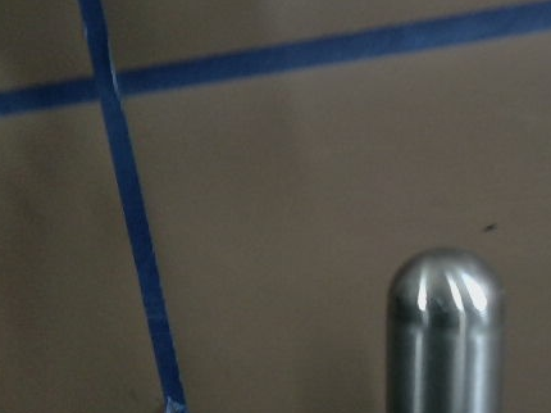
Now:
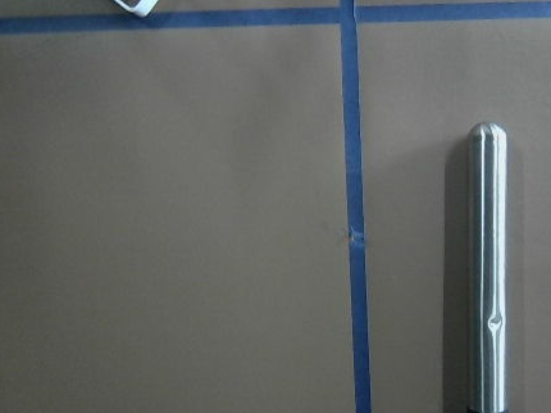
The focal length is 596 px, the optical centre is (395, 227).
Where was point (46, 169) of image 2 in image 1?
out of view
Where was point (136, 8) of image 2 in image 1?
out of view
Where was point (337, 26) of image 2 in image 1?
[97, 105]
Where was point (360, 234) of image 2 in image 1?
[181, 405]
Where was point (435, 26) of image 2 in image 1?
[235, 89]
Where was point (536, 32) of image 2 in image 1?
[401, 80]
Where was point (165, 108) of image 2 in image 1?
out of view
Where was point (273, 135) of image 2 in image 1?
[46, 271]
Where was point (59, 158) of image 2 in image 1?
out of view
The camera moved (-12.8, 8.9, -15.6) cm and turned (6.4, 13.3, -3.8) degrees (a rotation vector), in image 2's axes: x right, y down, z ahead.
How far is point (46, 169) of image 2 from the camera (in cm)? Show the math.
In image 1: out of view, so can't triangulate
Estimated depth ≈ 36.2 cm
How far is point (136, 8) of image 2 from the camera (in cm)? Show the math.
In image 1: out of view, so can't triangulate
Estimated depth ≈ 34.7 cm
